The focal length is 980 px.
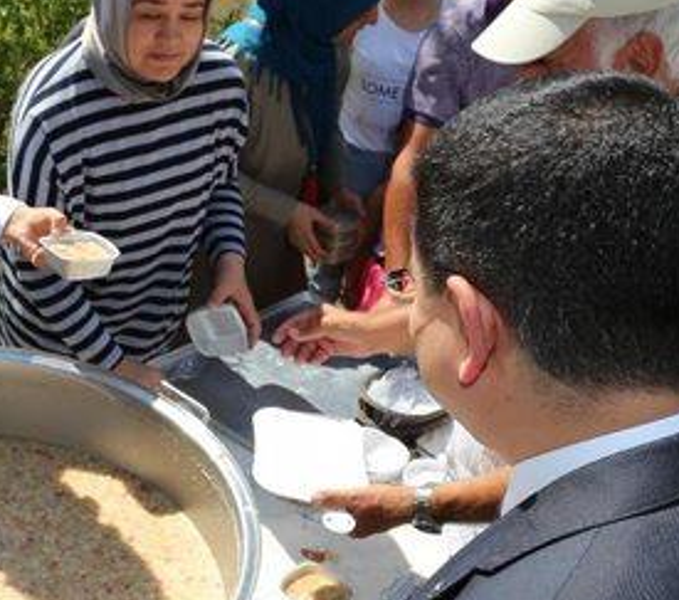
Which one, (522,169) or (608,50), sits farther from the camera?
(608,50)

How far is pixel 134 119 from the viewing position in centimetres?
220

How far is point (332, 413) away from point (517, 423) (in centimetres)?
140

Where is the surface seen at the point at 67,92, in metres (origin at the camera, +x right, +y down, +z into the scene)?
(-0.58, -0.44, 2.14)

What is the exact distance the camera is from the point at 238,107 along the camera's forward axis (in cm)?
241

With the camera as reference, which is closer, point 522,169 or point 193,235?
point 522,169

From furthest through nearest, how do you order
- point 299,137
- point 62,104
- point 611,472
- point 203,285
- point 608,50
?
1. point 299,137
2. point 203,285
3. point 62,104
4. point 608,50
5. point 611,472

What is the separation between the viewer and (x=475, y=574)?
0.88m

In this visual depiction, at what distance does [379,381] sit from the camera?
2.38 meters

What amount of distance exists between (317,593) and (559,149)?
1.09 m

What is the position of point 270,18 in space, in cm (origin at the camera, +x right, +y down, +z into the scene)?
(-21, -86, 305)

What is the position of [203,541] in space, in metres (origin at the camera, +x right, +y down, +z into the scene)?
(-0.24, 0.43, 1.75)

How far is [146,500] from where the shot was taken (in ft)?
6.01

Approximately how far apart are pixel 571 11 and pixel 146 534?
3.95 ft

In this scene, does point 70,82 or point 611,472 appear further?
point 70,82

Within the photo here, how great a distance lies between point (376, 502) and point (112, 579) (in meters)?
0.47

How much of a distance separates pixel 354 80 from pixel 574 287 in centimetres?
314

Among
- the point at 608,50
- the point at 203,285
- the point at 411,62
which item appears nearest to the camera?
the point at 608,50

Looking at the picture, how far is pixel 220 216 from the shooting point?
248 cm

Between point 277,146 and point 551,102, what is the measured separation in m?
2.11

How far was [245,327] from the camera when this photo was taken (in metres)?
2.19

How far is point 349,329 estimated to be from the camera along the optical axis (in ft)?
6.71

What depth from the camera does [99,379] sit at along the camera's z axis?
1.79m
